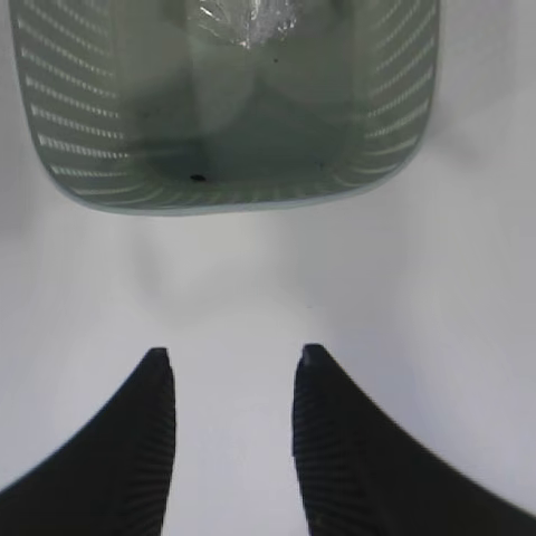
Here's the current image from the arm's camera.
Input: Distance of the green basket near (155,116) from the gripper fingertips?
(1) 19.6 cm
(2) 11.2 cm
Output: 1
